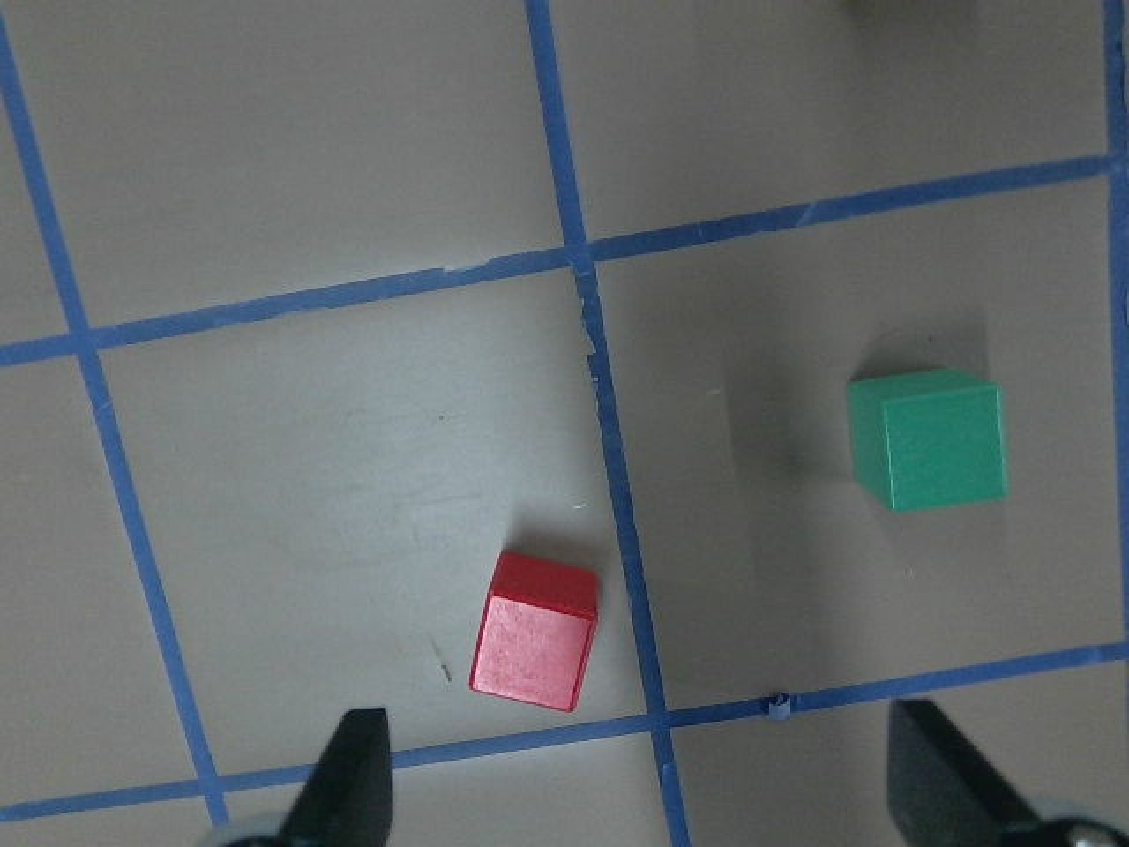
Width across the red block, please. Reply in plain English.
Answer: Something like 5.0 centimeters.
